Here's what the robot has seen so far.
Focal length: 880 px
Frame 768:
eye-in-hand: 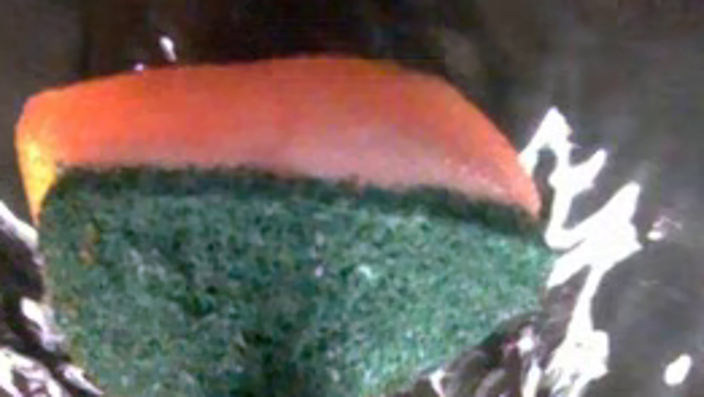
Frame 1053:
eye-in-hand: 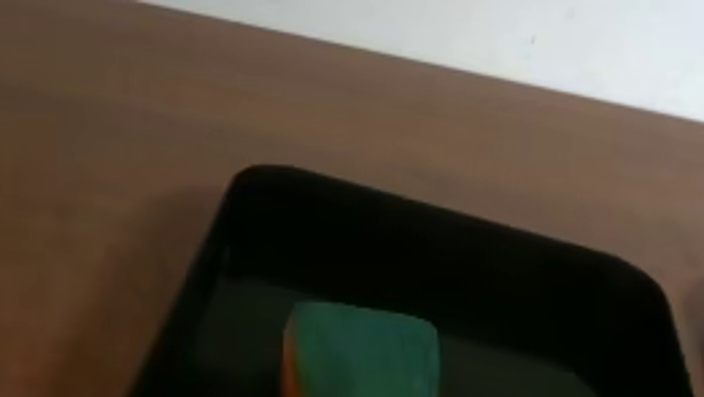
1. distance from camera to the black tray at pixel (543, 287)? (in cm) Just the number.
39.0
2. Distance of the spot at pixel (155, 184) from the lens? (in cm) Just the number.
43.7
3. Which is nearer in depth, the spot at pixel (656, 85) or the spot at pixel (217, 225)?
spot at pixel (217, 225)
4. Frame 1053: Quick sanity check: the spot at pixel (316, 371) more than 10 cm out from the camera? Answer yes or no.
yes
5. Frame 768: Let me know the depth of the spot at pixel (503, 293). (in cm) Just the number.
8.6
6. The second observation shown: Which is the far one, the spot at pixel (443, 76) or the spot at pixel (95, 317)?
spot at pixel (443, 76)
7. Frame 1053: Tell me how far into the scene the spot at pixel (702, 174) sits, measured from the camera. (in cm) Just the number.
58.9
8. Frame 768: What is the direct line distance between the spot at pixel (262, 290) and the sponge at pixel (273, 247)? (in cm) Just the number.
0.4
